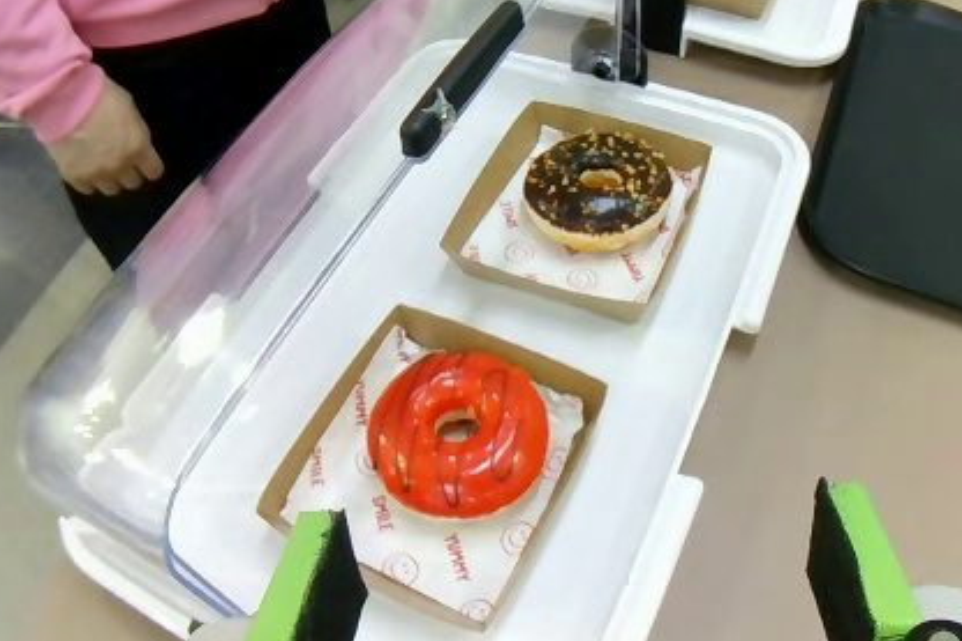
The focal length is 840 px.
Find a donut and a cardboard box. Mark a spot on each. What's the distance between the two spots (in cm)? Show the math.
Donut: at (438, 470), depth ~ 39.8 cm
Cardboard box: at (685, 153), depth ~ 55.6 cm
Offset across the image ~ 23.2 cm
Depth offset = 55.6 - 39.8 = 15.8 cm
Distance = sqrt(offset across the image**2 + depth offset**2) = sqrt(23.2**2 + 15.8**2) = 28.1 cm
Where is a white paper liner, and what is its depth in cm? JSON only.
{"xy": [459, 563], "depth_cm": 40.3}
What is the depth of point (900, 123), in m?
0.595
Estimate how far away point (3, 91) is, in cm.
58.3
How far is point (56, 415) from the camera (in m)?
0.275
